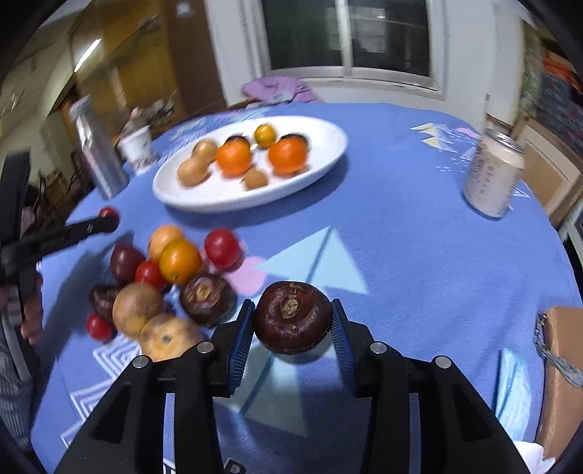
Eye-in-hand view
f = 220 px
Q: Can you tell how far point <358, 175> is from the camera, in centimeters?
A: 25.3 cm.
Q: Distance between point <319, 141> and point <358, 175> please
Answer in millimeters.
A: 85 mm.
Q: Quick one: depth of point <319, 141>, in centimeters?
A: 29.2 cm.
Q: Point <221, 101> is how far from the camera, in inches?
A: 47.9 in.
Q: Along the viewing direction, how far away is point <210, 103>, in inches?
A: 44.7 in.
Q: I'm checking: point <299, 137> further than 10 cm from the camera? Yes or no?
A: Yes.
